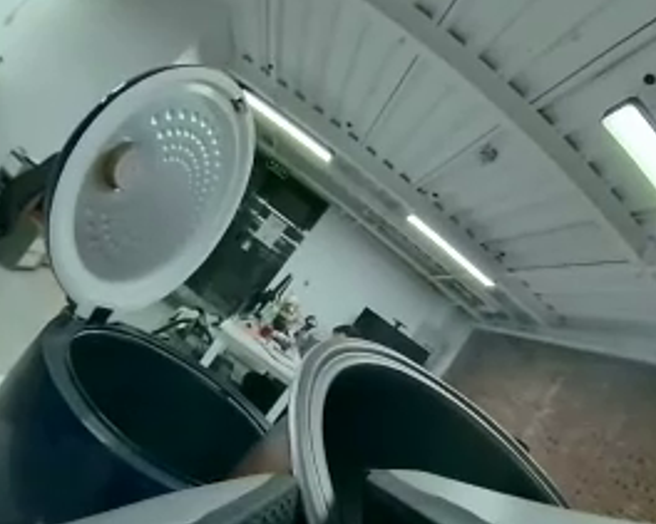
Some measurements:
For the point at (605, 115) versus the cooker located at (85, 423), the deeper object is the point at (605, 115).
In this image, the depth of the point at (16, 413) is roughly twenty centimetres.
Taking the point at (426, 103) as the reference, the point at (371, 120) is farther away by seventy-two centimetres.
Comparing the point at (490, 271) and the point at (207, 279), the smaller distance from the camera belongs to the point at (490, 271).
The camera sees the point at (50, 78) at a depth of two hundred seventy-nine centimetres.
